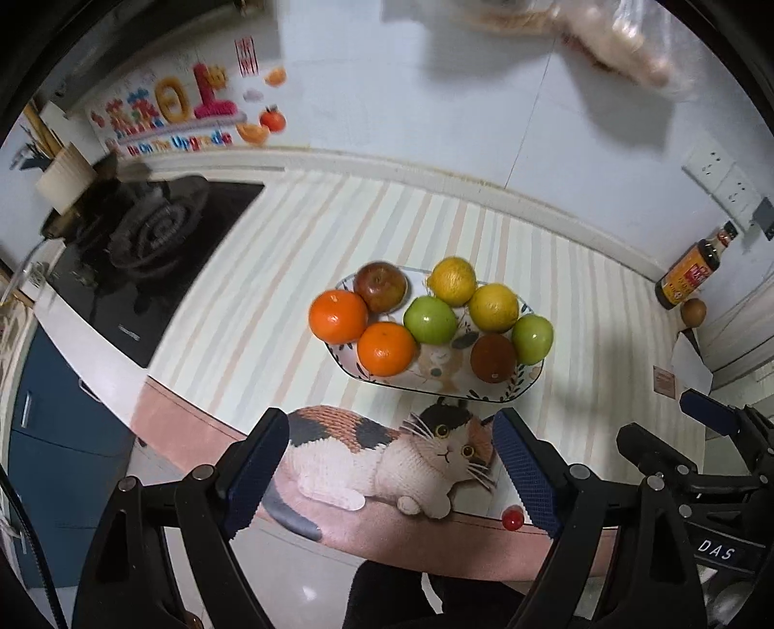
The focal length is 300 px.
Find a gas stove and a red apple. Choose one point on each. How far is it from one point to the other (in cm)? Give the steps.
Gas stove: pixel (151, 236), depth ≈ 42.5 cm
Red apple: pixel (380, 282), depth ≈ 33.2 cm
Offset across the image ≈ 47.5 cm
Depth offset = 42.5 − 33.2 = 9.3 cm
Total distance = √(offset across the image² + depth offset²) = √(47.5² + 9.3²) = 48.4 cm
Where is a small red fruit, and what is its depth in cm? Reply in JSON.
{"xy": [514, 514], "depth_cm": 26.9}
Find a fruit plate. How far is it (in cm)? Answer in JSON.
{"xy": [439, 370], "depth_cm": 34.9}
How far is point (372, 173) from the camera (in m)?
0.498
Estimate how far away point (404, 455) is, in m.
0.313
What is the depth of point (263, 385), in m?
0.342
